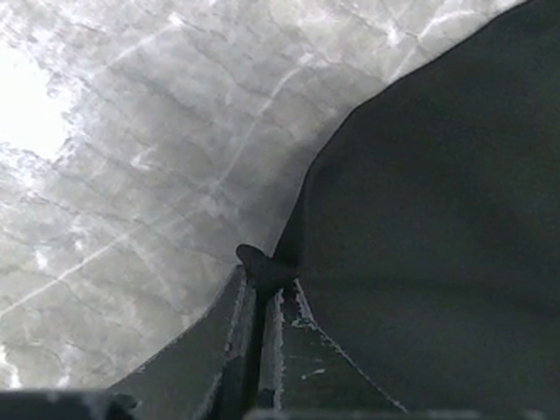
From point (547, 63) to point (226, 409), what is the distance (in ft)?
0.436

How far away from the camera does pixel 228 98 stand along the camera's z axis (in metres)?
0.156

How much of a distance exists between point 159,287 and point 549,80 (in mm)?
113

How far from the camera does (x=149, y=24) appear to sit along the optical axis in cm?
14.7

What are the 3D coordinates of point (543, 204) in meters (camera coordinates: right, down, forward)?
(0.073, -0.001, 0.180)

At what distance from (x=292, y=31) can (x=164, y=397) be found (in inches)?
3.95

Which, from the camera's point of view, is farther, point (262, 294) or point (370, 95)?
point (370, 95)

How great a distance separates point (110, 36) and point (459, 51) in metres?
0.083

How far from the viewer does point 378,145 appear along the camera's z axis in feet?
0.548

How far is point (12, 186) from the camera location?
0.153 m

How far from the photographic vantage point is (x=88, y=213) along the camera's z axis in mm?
159

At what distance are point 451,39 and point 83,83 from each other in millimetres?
88

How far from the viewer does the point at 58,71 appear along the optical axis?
14.7 cm

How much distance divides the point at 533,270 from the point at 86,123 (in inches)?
5.04

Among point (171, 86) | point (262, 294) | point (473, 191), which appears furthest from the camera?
point (473, 191)

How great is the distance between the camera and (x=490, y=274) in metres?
0.187

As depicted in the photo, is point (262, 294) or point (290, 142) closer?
point (262, 294)

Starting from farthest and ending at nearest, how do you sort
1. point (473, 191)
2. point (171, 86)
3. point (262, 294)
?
point (473, 191)
point (171, 86)
point (262, 294)

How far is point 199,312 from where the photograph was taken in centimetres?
17.2

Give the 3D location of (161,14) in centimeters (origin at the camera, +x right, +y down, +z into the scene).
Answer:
(-2.6, -4.4, 14.7)

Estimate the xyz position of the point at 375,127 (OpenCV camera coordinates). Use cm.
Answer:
(2.4, -2.1, 16.5)

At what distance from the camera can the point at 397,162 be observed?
17.0cm

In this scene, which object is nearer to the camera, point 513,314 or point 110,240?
point 110,240
